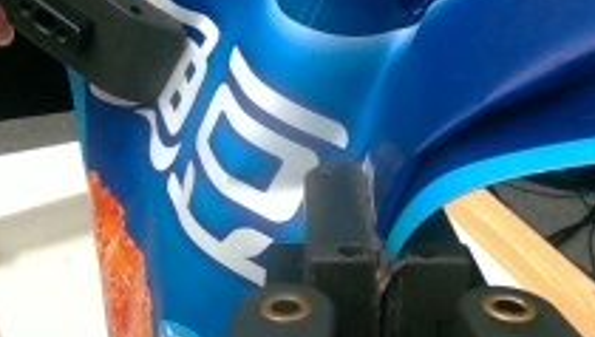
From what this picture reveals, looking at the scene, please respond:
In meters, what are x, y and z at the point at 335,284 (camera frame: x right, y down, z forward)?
(0.005, 0.014, 0.076)

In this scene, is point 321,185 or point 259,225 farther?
point 259,225

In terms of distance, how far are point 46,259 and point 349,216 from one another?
1.232 ft

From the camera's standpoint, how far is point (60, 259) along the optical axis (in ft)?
1.36

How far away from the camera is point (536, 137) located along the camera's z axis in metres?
0.07

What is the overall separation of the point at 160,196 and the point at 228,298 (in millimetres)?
29

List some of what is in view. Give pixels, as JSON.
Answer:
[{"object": "blue snack bag", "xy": [437, 1]}]

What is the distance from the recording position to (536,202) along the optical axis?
157.5 centimetres

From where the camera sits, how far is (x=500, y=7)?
83mm

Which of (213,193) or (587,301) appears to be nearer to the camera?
(213,193)

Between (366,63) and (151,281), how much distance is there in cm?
8.5

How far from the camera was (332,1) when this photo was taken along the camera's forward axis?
4.01 inches

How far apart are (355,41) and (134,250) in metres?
0.09

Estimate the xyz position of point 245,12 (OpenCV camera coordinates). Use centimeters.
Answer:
(-1.0, -2.9, 11.5)

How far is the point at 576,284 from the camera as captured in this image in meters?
0.49

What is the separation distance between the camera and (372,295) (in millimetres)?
76

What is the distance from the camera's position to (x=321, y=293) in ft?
0.25

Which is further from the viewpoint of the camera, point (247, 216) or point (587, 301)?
point (587, 301)
